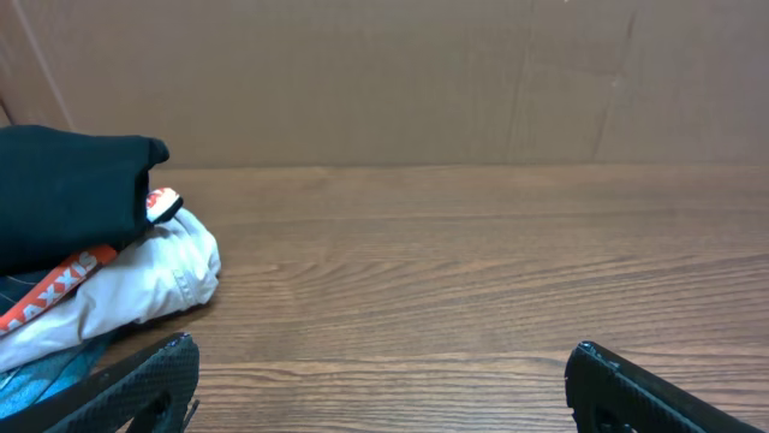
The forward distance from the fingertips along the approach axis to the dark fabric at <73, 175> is 16 cm.
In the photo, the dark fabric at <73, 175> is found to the left of the gripper.
